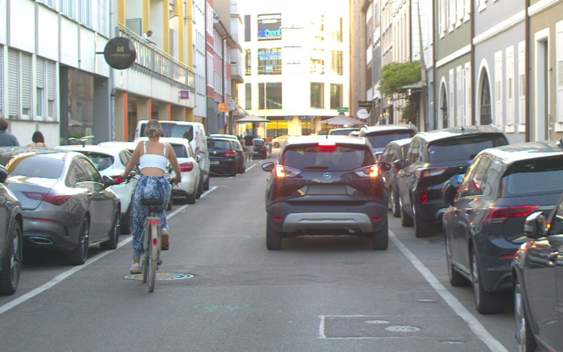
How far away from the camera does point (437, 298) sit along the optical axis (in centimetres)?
1489

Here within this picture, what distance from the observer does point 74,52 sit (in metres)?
39.4

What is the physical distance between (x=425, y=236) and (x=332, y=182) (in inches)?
167

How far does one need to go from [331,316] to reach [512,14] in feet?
88.5

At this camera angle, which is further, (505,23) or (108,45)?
(108,45)

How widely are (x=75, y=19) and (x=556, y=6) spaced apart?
44.8ft

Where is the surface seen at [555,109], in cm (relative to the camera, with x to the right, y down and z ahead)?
(607, -147, 3308)

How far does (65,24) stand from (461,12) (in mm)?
19389

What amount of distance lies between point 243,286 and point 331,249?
5070 millimetres

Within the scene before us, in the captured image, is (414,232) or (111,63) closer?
(414,232)

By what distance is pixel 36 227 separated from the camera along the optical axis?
18.0m

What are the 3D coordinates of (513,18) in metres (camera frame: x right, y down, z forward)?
(6.07, -4.09, 39.09)

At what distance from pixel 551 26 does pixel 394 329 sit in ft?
71.4

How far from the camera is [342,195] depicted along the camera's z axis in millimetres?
20223

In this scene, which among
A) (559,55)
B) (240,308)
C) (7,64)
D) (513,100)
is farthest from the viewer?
(513,100)

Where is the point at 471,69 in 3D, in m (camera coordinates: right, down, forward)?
(6.27, -3.50, 49.26)

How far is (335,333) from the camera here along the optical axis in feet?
39.5

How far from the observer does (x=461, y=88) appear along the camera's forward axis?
5326 cm

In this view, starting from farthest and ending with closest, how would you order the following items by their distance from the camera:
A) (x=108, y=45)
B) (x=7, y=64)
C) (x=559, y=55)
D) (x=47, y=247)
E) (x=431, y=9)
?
(x=431, y=9), (x=108, y=45), (x=559, y=55), (x=7, y=64), (x=47, y=247)

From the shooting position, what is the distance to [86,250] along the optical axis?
733 inches

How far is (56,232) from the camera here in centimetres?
1806

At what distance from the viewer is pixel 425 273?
17434mm

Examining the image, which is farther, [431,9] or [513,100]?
[431,9]
